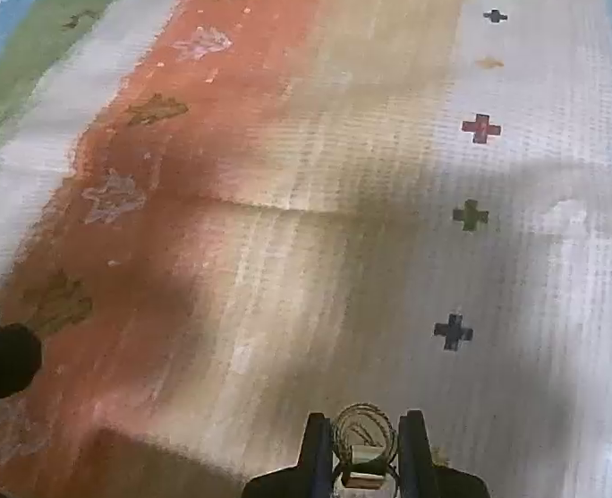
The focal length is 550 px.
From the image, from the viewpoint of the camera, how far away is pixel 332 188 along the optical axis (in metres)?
0.269

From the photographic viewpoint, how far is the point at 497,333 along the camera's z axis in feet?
0.709

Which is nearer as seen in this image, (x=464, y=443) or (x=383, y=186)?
(x=464, y=443)

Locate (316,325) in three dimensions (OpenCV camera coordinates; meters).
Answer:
(0.004, 0.033, 0.235)

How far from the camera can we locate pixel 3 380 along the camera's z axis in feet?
0.396

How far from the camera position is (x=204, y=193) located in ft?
0.927

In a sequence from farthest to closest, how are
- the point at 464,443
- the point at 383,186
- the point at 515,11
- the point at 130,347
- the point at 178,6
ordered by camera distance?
the point at 178,6 → the point at 515,11 → the point at 383,186 → the point at 130,347 → the point at 464,443

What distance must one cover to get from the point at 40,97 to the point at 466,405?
0.342 meters

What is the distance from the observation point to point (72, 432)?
0.222m

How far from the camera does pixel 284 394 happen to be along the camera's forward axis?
22.1 cm

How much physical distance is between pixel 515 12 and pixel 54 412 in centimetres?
35.4

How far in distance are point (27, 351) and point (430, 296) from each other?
0.534 feet

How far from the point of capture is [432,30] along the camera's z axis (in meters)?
0.323

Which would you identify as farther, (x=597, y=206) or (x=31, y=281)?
(x=31, y=281)

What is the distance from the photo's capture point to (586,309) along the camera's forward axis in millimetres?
210

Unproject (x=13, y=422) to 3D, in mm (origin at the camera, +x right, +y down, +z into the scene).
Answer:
(-140, 77, 225)

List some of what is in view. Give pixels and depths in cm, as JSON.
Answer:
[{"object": "gold earring", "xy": [361, 465], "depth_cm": 11.3}]

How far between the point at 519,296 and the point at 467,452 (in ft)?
0.234
